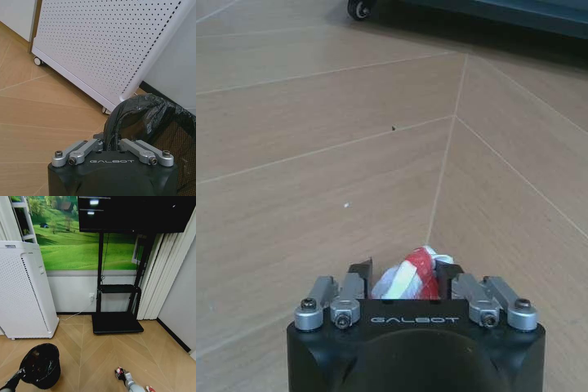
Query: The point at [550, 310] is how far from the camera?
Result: About 23.0 cm.
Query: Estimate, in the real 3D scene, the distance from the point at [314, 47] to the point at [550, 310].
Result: Approximately 42.0 cm.
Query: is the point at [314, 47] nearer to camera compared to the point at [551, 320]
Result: no
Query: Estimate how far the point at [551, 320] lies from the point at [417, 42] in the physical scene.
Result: Just about 42.3 cm.
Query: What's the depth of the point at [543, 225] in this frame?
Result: It's 28.3 cm away.
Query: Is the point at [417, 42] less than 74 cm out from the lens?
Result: yes
